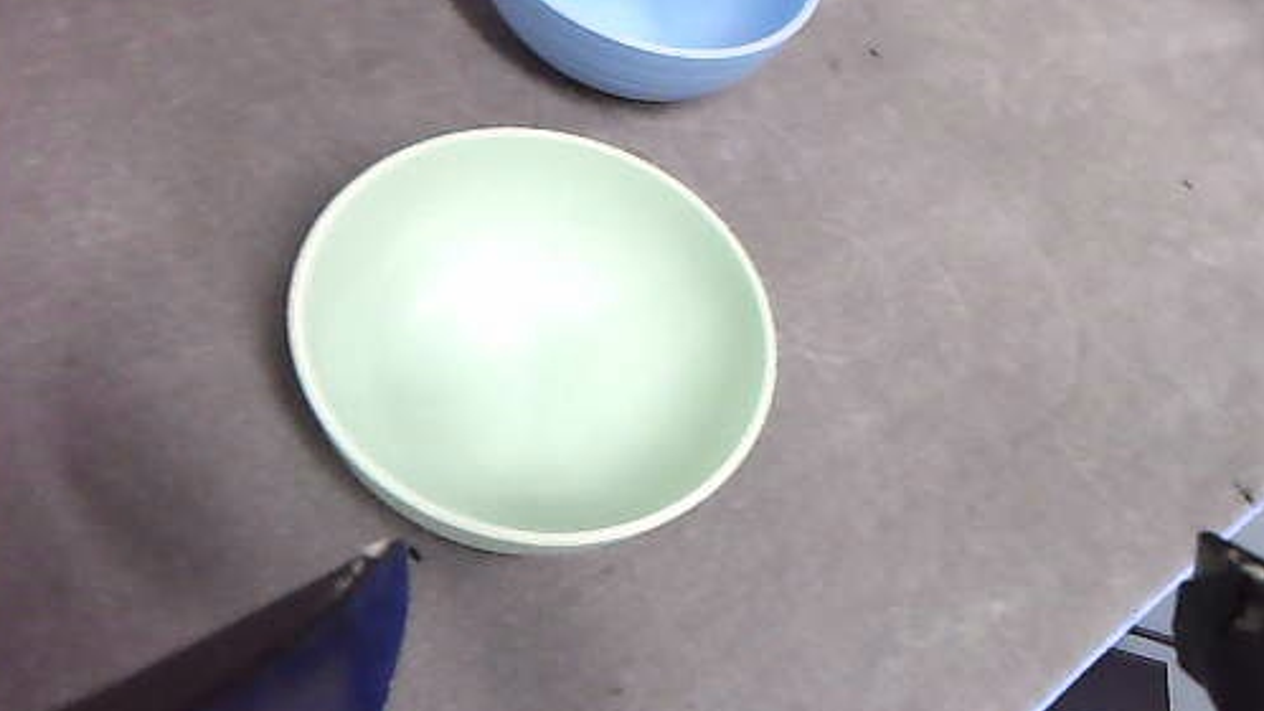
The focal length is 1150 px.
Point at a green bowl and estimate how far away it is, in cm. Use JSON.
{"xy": [531, 328], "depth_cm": 37.8}
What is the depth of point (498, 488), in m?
0.34
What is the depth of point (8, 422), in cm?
31.7
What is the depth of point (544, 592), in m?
0.35
